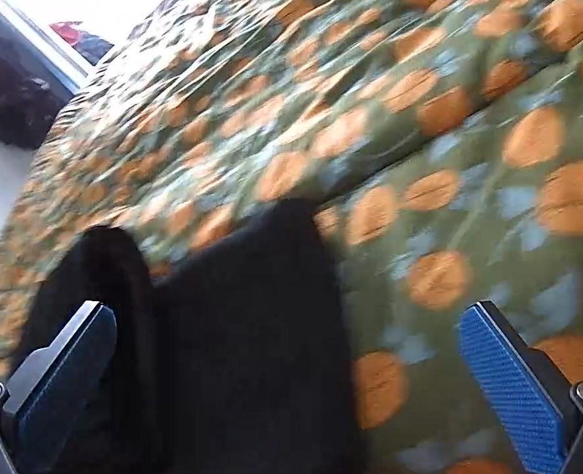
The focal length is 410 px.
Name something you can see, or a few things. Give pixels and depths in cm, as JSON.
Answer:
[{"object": "pants", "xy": [239, 367], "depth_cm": 22.0}]

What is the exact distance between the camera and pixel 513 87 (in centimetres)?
20.1

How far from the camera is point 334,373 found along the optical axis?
7.22 inches

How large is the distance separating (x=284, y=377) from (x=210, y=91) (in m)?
0.444

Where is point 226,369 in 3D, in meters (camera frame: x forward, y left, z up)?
(0.225, 0.037, -0.077)

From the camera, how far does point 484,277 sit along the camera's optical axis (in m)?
0.164

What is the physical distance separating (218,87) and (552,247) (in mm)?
482

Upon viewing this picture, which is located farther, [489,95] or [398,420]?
[489,95]

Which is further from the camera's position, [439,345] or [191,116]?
[191,116]

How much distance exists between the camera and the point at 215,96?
51.1 cm

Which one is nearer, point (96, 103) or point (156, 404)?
point (156, 404)

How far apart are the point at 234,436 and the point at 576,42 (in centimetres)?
29.8

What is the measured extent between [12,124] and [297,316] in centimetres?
286.4

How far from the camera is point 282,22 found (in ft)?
1.696

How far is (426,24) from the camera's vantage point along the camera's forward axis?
29.9cm

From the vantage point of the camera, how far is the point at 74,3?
97.91 inches

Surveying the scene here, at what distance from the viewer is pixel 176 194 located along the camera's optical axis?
0.407 meters

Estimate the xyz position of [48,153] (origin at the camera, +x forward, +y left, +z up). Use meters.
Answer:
(1.172, 0.821, 0.260)
